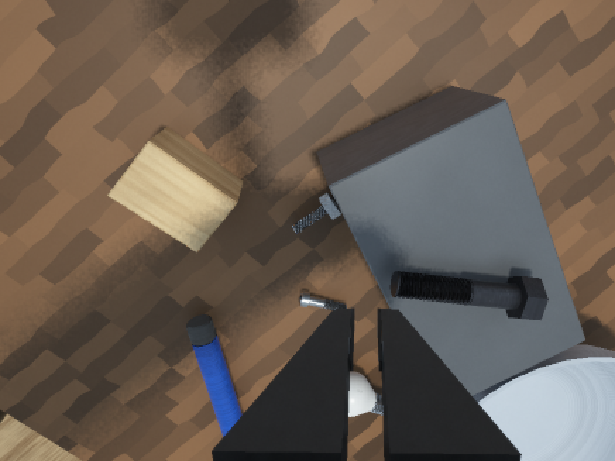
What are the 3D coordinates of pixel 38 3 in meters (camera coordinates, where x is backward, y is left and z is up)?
(-0.228, 0.123, 0.105)

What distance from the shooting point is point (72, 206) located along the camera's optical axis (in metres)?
0.27

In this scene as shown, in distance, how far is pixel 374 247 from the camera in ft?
0.69

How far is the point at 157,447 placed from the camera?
32.7 cm

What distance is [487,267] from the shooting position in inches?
8.53

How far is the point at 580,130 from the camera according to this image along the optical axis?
264 millimetres

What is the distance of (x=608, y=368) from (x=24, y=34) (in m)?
0.38

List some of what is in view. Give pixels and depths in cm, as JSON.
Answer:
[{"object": "bolt", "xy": [474, 292], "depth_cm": 20.4}, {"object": "marker", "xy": [215, 371], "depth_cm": 29.2}, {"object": "bulb", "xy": [363, 396], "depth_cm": 29.4}, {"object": "block", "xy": [178, 189], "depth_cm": 22.5}, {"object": "box", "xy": [454, 223], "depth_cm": 20.7}]

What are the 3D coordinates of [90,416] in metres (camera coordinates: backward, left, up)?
(-0.315, 0.130, -0.112)

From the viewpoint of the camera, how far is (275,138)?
0.26 m

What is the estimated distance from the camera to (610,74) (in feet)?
0.83

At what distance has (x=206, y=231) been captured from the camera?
0.23 metres
